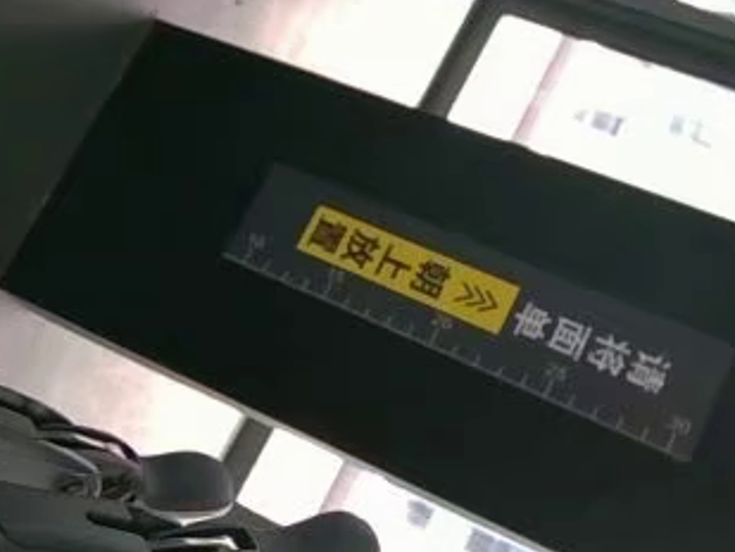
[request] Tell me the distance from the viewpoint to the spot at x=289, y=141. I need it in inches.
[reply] About 17.4 inches from the camera.
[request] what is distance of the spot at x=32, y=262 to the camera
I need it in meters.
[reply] About 0.441 meters from the camera.
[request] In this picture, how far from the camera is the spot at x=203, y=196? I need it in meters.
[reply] Around 0.439 meters.
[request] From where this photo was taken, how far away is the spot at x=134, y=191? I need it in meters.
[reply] I'd estimate 0.445 meters.
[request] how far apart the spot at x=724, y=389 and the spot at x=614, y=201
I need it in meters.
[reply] Just about 0.084 meters.
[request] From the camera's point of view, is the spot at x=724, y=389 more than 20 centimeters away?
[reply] yes
